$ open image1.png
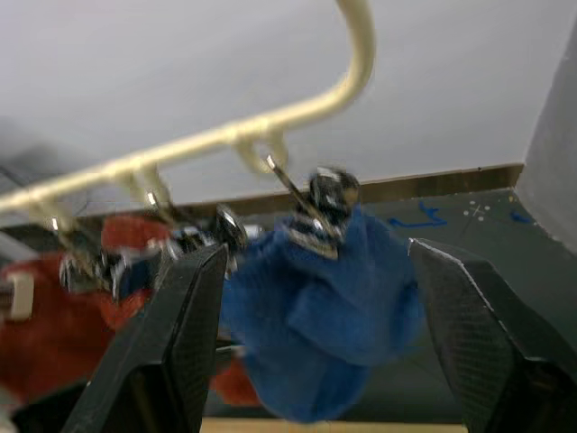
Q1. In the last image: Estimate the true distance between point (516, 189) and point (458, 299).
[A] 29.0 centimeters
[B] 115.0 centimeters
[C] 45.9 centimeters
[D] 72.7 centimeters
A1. [B]

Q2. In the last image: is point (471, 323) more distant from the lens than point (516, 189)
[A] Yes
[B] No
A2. [B]

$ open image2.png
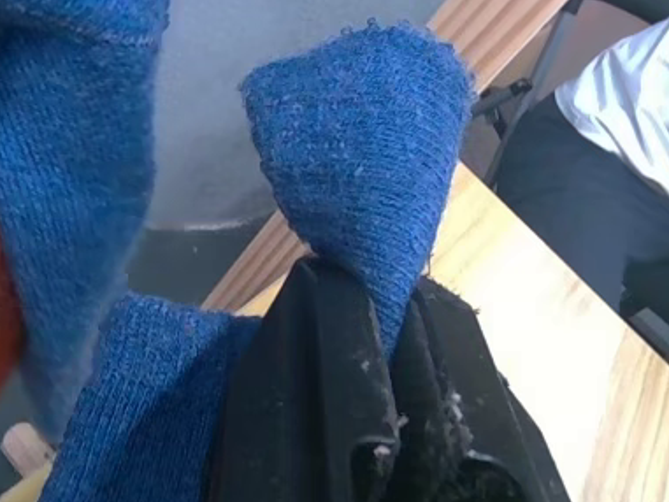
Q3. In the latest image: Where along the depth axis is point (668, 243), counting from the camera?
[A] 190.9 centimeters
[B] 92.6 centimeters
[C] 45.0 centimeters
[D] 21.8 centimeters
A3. [B]

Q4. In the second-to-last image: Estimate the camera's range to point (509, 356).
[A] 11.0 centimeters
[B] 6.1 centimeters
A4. [B]

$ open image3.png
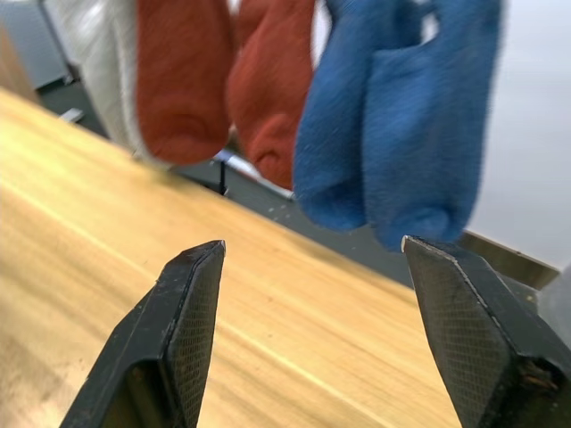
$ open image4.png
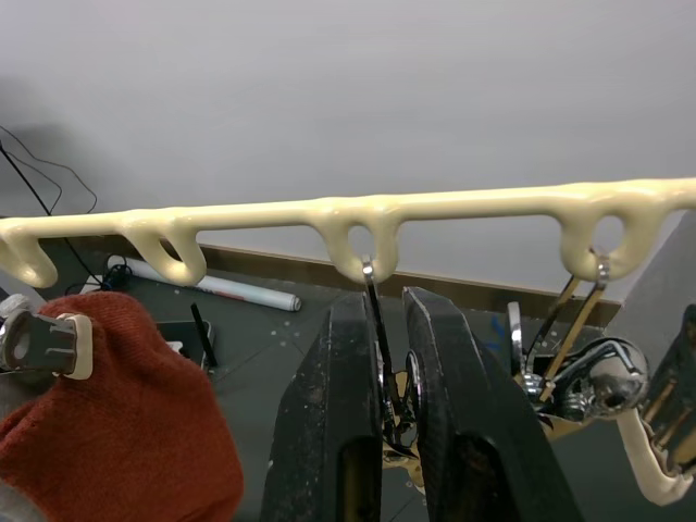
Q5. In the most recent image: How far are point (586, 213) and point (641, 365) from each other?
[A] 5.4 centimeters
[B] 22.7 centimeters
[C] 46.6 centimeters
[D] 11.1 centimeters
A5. [D]

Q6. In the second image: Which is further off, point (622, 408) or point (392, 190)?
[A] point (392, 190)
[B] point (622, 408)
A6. [B]

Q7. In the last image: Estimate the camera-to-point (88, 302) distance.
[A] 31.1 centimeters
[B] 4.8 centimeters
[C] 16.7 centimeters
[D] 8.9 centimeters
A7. [C]

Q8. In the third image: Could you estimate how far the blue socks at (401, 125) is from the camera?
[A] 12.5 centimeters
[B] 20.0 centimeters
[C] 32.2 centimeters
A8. [B]

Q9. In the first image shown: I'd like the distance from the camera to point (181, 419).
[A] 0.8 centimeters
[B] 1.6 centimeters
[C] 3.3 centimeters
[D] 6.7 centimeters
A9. [D]

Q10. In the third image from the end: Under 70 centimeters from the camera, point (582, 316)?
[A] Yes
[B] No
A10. [A]

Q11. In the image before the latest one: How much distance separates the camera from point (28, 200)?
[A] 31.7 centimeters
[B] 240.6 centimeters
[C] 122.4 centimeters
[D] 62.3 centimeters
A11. [A]

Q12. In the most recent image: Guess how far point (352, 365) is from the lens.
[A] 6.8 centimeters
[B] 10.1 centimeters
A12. [A]

